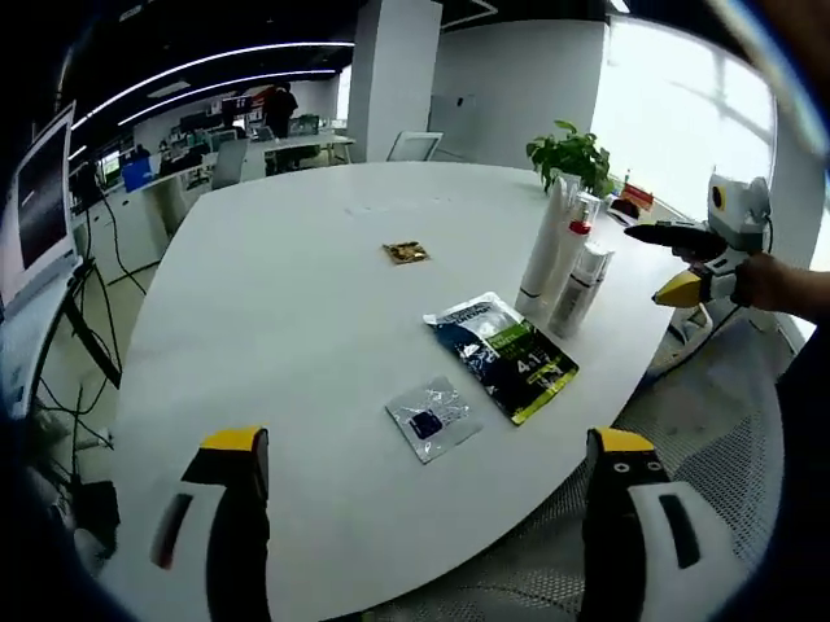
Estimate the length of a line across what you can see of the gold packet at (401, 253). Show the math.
Real size ≈ 6.0 cm
Endpoints: (389, 255), (424, 250)
Size in the image = √((424 - 389)² + (255 - 250)²) = 35 px
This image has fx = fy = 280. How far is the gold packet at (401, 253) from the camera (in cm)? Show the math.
Distance = focal length × real size / size in the image = 280 × 6.0 / 35 = 48.0 cm
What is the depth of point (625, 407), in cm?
24.9
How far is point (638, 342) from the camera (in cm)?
32.7
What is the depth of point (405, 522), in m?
0.15
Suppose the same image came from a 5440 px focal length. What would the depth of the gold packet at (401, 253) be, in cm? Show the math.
Distance = focal length × real size / size in the image = 5440 × 6.0 / 35 = 932.6 cm
